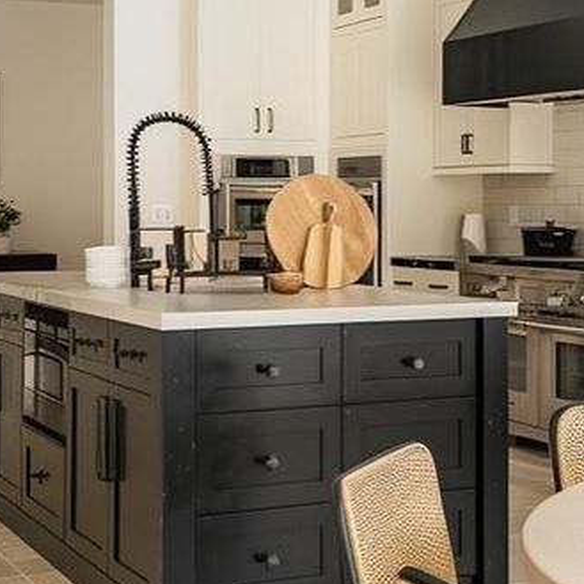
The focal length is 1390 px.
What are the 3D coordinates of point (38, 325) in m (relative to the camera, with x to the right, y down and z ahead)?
(-0.82, 0.11, 4.50)

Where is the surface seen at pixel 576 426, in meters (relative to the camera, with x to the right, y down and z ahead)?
(0.50, 0.24, 2.47)

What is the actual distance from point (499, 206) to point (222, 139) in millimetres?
1522

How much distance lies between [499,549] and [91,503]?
1.17 metres

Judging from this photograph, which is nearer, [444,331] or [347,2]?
[444,331]

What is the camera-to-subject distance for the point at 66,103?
470 inches

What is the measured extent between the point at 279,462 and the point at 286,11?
438 centimetres

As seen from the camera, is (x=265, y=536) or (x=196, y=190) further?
(x=196, y=190)

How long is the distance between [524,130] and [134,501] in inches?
148

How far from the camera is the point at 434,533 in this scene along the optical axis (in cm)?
209

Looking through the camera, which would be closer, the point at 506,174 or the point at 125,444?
the point at 125,444

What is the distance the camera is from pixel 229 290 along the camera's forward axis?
4378 millimetres

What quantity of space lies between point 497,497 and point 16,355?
1.78m

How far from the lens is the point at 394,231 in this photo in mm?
7170

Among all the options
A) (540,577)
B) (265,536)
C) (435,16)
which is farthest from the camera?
(435,16)

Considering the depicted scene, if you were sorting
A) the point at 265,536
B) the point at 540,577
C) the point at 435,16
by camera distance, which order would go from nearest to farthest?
the point at 540,577 → the point at 265,536 → the point at 435,16

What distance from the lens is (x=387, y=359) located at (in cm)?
375

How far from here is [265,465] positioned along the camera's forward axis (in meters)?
3.61

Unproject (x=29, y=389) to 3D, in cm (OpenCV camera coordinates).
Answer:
(-87, 32, 463)

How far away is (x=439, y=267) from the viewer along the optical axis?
673 cm

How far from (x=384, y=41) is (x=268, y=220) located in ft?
10.4

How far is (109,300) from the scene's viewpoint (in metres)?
3.85

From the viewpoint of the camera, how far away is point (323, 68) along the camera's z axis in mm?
7676
